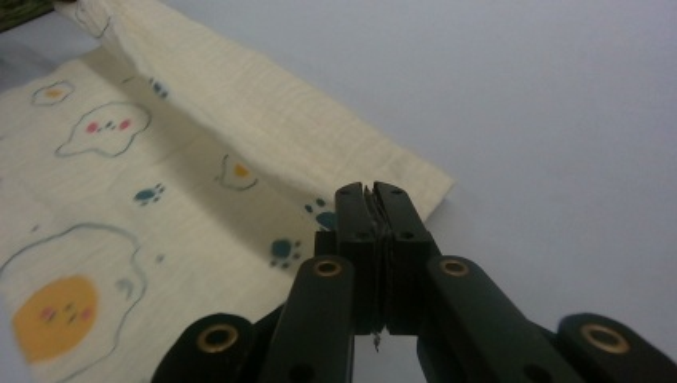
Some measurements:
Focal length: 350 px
Q1. In this picture, how far from the camera is the spot at pixel 47,107?
A) 12 cm B) 24 cm
A1. B)

Q2. Checking: how far is the spot at pixel 391,77 from my camera right now?
A) 6 cm B) 24 cm C) 3 cm D) 11 cm
A2. B)

Q3. For this image, determine the depth of the cloth seen at 158,208.
A) 41 cm B) 19 cm C) 89 cm D) 8 cm
A3. B)

